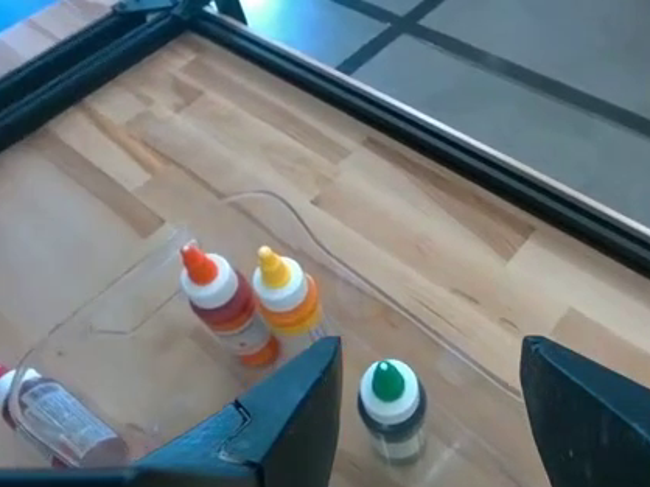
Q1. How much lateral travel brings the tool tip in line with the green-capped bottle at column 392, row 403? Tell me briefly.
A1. Something like 12 millimetres left.

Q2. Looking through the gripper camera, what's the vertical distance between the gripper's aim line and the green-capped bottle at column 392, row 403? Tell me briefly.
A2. Nudge it 77 millimetres down.

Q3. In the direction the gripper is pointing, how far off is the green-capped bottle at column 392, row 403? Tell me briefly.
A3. 99 millimetres ahead.

